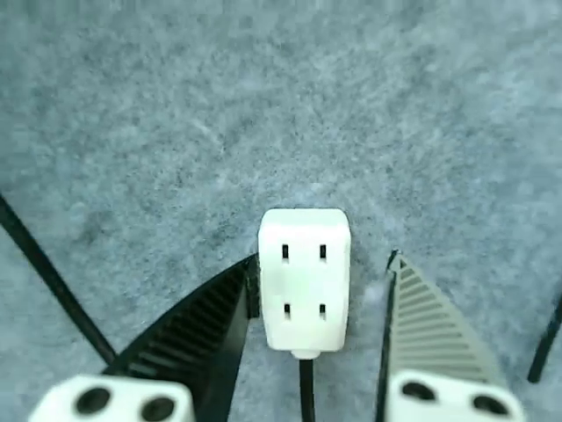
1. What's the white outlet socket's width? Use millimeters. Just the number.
29
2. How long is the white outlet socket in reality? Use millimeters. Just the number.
56
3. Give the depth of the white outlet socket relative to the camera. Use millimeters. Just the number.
131
